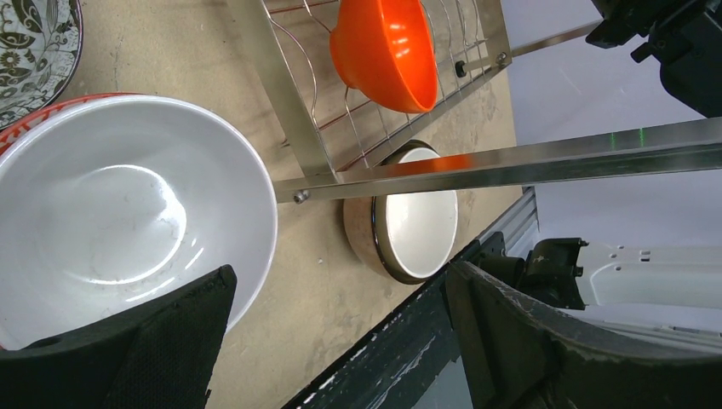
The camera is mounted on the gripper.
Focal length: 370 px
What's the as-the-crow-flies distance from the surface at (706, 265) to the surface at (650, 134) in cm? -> Roughly 33.4 centimeters in a straight line.
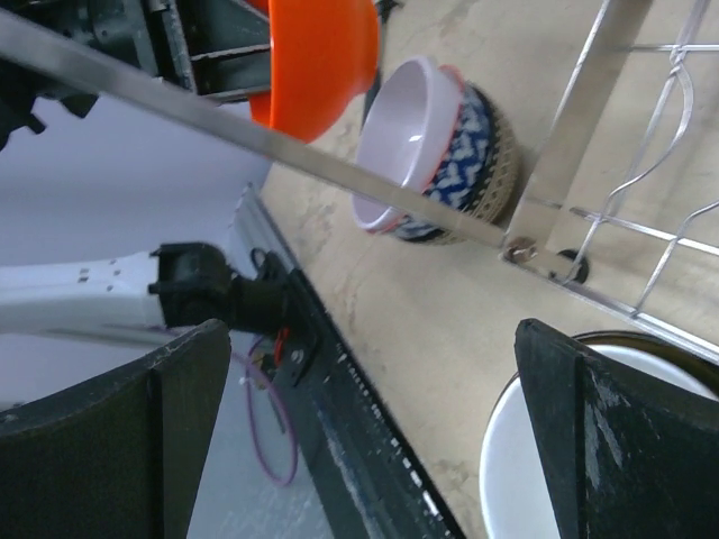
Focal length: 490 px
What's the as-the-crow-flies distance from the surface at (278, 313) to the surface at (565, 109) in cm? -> Roughly 40.4 centimeters in a straight line.
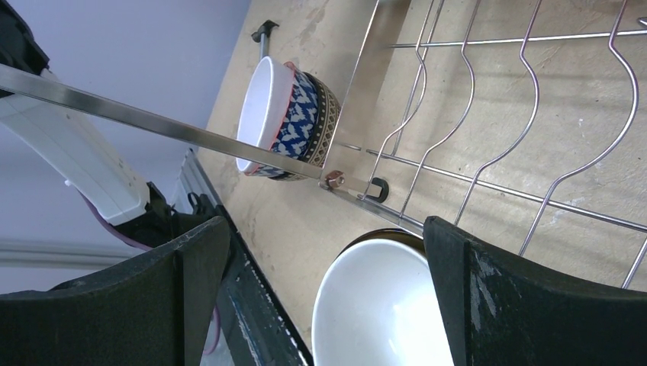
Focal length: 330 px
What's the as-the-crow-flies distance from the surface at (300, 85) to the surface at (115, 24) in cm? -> Roughly 52.7 centimeters in a straight line.
